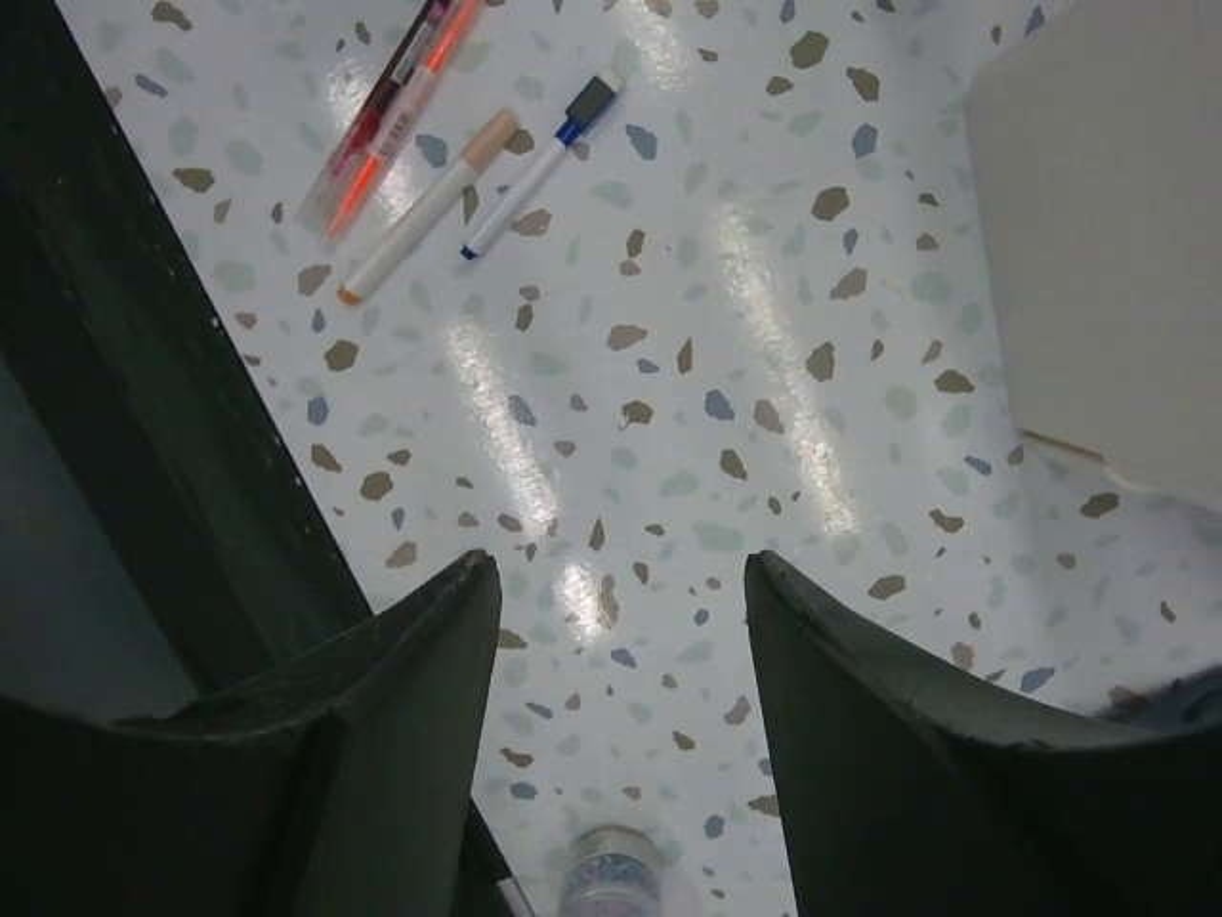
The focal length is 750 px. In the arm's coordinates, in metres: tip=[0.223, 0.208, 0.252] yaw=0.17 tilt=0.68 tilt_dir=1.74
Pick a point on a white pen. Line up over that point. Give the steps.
White pen: at (604, 86)
Spot straight below the gripper: (625, 412)
Gap right in the picture ≈ -0.010 m
Gap up in the picture ≈ 0.154 m
Picture right, in the arm's axes = (cos(yaw), sin(yaw)) = (cos(0.17), sin(0.17)) = (0.986, 0.169)
Picture up, in the arm's axes = (-sin(yaw), cos(yaw)) = (-0.169, 0.986)
Move = gap right * picture right + gap up * picture up = -0.010 * (0.986, 0.169) + 0.154 * (-0.169, 0.986) = (-0.036, 0.150) m
New position = tip + move = (0.223, 0.208) + (-0.036, 0.150) = (0.187, 0.358) m
Length of the move = sqrt((-0.036)^2 + 0.150^2) = 0.154 m
Lined up to begin with (within 0.02 m)? 0.154 >= 0.02, so no
